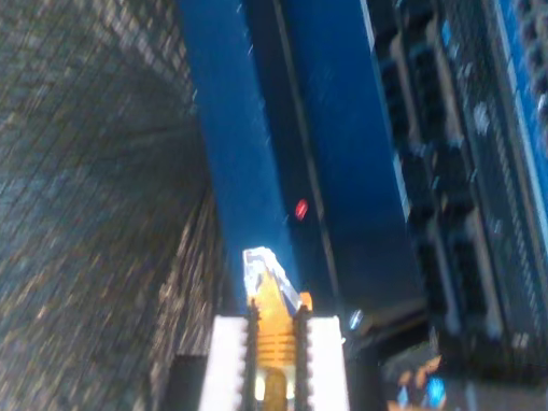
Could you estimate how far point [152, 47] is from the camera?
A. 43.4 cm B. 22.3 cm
A. 43.4 cm
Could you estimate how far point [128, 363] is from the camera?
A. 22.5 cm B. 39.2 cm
B. 39.2 cm
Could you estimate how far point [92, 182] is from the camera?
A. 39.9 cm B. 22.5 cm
A. 39.9 cm
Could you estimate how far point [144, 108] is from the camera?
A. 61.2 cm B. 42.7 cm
B. 42.7 cm
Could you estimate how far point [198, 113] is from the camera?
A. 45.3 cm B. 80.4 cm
A. 45.3 cm
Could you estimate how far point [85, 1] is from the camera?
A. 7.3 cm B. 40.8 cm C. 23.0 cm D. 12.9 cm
B. 40.8 cm
